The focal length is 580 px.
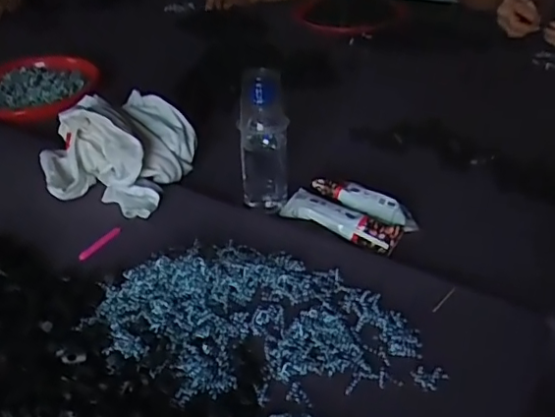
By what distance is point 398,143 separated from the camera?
0.919 metres

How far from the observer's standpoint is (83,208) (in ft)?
2.503

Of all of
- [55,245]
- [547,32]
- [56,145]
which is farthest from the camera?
[547,32]

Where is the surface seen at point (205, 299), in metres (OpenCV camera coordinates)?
(-0.075, 0.095, 0.604)

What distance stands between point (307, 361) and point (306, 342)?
0.071 feet

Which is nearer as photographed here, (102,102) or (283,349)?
(283,349)

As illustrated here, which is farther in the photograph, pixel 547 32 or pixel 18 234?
pixel 547 32

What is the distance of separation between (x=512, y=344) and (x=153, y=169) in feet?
1.583

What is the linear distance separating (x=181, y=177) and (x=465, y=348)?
1.418 feet

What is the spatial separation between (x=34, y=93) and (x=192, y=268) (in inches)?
25.38

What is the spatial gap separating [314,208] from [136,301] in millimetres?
265

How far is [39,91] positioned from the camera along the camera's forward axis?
1081mm

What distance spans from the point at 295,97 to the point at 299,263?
19.47 inches

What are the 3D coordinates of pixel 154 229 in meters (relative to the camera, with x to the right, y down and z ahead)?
(-0.151, 0.026, 0.712)

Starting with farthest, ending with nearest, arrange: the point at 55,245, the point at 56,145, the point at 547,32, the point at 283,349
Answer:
the point at 547,32, the point at 56,145, the point at 55,245, the point at 283,349

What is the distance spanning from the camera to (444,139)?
3.036 feet

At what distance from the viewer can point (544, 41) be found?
3.823ft

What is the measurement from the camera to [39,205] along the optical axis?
0.747 m

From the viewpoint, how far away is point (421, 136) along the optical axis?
37.05 inches

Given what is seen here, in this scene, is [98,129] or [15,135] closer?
[98,129]

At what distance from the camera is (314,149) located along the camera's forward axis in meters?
0.882

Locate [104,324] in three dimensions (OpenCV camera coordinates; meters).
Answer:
(-0.171, 0.114, 0.569)

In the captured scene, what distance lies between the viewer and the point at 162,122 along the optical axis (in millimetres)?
824
